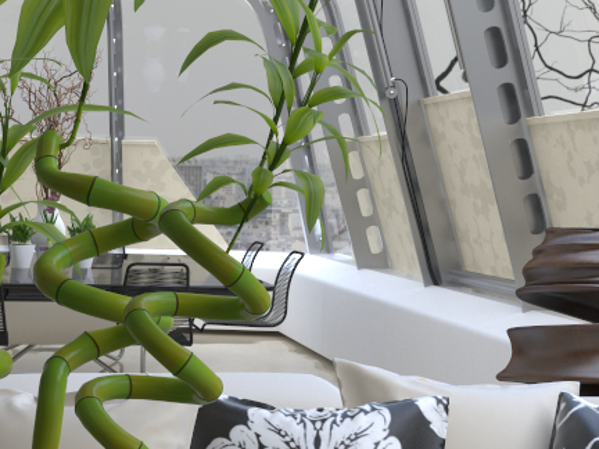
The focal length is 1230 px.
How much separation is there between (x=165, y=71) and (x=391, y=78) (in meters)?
3.72

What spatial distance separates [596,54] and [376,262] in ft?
13.3

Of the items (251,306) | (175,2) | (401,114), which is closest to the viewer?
(251,306)

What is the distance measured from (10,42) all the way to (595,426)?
9.19 meters

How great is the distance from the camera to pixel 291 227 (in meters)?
11.4

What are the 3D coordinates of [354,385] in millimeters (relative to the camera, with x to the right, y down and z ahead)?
(121, 356, 2710)

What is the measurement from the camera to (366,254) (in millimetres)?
9460

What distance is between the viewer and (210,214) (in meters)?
0.85

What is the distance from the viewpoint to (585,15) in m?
5.63

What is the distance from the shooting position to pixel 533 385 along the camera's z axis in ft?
9.37

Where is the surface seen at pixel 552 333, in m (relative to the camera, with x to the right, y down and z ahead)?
(0.82, 0.35, 3.99)

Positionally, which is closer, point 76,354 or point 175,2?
point 76,354

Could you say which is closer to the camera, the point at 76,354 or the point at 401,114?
the point at 76,354

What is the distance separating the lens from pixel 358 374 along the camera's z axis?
2713 mm

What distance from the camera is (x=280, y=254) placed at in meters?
11.2

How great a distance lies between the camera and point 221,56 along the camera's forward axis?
35.8ft

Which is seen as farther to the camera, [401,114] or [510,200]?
[401,114]

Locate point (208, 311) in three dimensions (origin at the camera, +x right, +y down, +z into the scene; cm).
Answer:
(-6, 6, 84)

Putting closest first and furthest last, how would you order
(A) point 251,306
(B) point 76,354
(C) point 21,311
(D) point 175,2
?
(A) point 251,306 → (B) point 76,354 → (C) point 21,311 → (D) point 175,2

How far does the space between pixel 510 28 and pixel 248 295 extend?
578 centimetres

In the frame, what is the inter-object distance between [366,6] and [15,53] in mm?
6781

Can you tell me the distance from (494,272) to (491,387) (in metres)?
4.65

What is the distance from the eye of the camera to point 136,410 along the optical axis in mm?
2388
